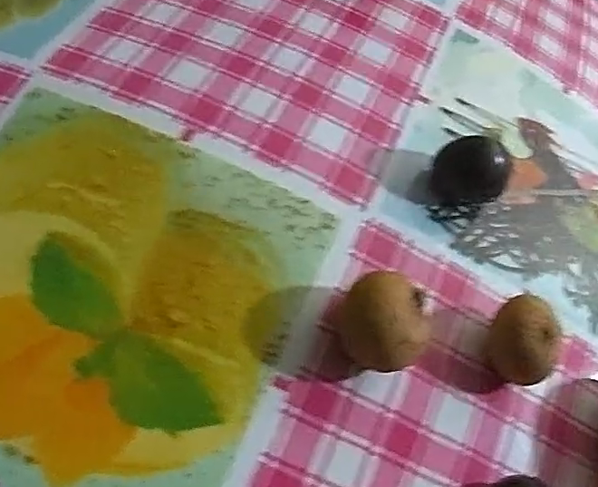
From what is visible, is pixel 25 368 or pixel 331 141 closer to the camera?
pixel 25 368

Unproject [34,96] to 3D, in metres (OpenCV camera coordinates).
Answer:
(-0.088, -0.055, 0.172)

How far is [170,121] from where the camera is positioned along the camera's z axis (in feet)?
0.581

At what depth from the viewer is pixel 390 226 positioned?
0.587ft

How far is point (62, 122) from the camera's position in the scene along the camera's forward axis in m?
0.169

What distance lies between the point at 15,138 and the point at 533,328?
17.0 centimetres

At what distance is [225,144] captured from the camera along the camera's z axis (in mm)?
178

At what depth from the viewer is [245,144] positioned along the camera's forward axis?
0.589ft

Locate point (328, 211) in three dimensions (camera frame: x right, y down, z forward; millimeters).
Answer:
(9, -10, 176)

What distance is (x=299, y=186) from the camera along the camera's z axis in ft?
0.581

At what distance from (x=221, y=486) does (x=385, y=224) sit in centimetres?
9.6

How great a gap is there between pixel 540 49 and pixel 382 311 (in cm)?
18.6

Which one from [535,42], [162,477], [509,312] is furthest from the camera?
[535,42]

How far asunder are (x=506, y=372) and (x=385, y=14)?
0.158 m

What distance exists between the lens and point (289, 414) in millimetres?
144

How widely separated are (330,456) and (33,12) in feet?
0.641

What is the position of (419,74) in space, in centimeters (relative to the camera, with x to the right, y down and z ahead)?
(4.7, -7.0, 21.5)

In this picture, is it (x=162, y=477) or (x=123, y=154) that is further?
(x=123, y=154)

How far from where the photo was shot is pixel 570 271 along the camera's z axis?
190mm

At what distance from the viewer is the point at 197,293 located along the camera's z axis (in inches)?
6.04

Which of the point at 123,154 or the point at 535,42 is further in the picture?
the point at 535,42

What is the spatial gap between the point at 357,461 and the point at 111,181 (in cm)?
10.9

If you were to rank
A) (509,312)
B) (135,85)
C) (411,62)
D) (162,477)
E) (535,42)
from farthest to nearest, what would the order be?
(535,42) → (411,62) → (135,85) → (509,312) → (162,477)
